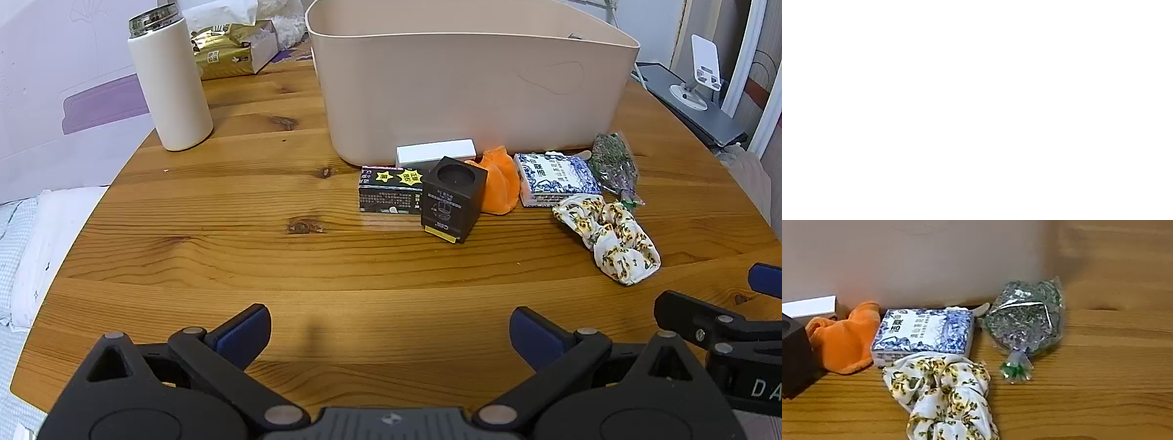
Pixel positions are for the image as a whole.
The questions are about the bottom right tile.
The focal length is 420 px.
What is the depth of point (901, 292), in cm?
31.7
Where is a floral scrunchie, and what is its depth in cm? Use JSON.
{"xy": [947, 409], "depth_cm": 23.5}
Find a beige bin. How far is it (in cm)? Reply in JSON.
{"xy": [894, 223], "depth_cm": 27.7}
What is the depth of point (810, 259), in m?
0.288
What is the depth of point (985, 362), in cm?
29.0
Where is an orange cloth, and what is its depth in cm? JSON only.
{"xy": [847, 338], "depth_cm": 28.3}
